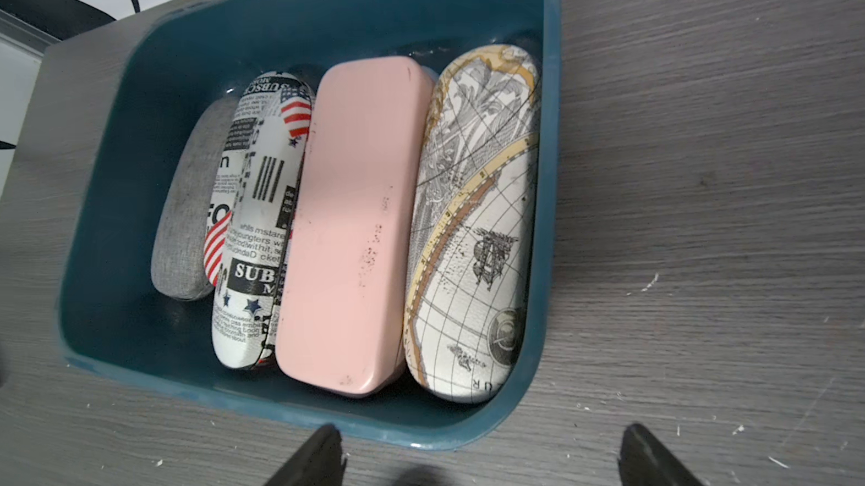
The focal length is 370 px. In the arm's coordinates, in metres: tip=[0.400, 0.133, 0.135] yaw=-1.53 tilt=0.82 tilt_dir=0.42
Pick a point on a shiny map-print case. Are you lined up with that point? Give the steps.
Shiny map-print case: at (476, 217)
Spot straight below the gripper: (570, 392)
Offset right in the picture ≈ -0.024 m
Offset up in the picture ≈ 0.072 m
Picture right, in the arm's axes = (cos(yaw), sin(yaw)) = (cos(-1.53), sin(-1.53)) = (0.041, -0.999)
Picture up, in the arm's axes = (-sin(yaw), cos(yaw)) = (0.999, 0.041)
Move = offset right * picture right + offset up * picture up = -0.024 * (0.041, -0.999) + 0.072 * (0.999, 0.041) = (0.071, 0.027) m
Goal = tip + move = (0.400, 0.133) + (0.071, 0.027) = (0.471, 0.160) m
Length of the move = sqrt(0.071^2 + 0.027^2) = 0.076 m
Lined up (within 0.02 m)? 0.076 >= 0.02, so no
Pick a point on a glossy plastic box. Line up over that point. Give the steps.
Glossy plastic box: at (332, 6)
Spot straight below the gripper: (570, 392)
Offset right in the picture ≈ -0.136 m
Offset up in the picture ≈ 0.229 m
Picture right, in the arm's axes = (cos(yaw), sin(yaw)) = (cos(-1.53), sin(-1.53)) = (0.041, -0.999)
Picture up, in the arm's axes = (-sin(yaw), cos(yaw)) = (0.999, 0.041)
Move = offset right * picture right + offset up * picture up = -0.136 * (0.041, -0.999) + 0.229 * (0.999, 0.041) = (0.223, 0.145) m
Goal = tip + move = (0.400, 0.133) + (0.223, 0.145) = (0.623, 0.278) m
Length of the move = sqrt(0.223^2 + 0.145^2) = 0.266 m
Lined up before moving (within 0.02 m)? 0.266 >= 0.02, so no
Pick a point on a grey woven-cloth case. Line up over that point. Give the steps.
Grey woven-cloth case: at (184, 217)
Spot straight below the gripper: (570, 392)
Offset right in the picture ≈ -0.275 m
Offset up in the picture ≈ 0.108 m
Picture right, in the arm's axes = (cos(yaw), sin(yaw)) = (cos(-1.53), sin(-1.53)) = (0.041, -0.999)
Picture up, in the arm's axes = (-sin(yaw), cos(yaw)) = (0.999, 0.041)
Move = offset right * picture right + offset up * picture up = -0.275 * (0.041, -0.999) + 0.108 * (0.999, 0.041) = (0.097, 0.279) m
Goal = tip + move = (0.400, 0.133) + (0.097, 0.279) = (0.497, 0.412) m
Length of the move = sqrt(0.097^2 + 0.279^2) = 0.295 m
Lined up before moving (within 0.02 m)? 0.295 >= 0.02, so no
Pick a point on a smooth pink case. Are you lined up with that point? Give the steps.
Smooth pink case: at (344, 240)
Spot straight below the gripper: (570, 392)
Offset right in the picture ≈ -0.096 m
Offset up in the picture ≈ 0.070 m
Picture right, in the arm's axes = (cos(yaw), sin(yaw)) = (cos(-1.53), sin(-1.53)) = (0.041, -0.999)
Picture up, in the arm's axes = (-sin(yaw), cos(yaw)) = (0.999, 0.041)
Move = offset right * picture right + offset up * picture up = -0.096 * (0.041, -0.999) + 0.070 * (0.999, 0.041) = (0.066, 0.099) m
Goal = tip + move = (0.400, 0.133) + (0.066, 0.099) = (0.466, 0.232) m
Length of the move = sqrt(0.066^2 + 0.099^2) = 0.119 m
Lined up (within 0.02 m)? 0.119 >= 0.02, so no
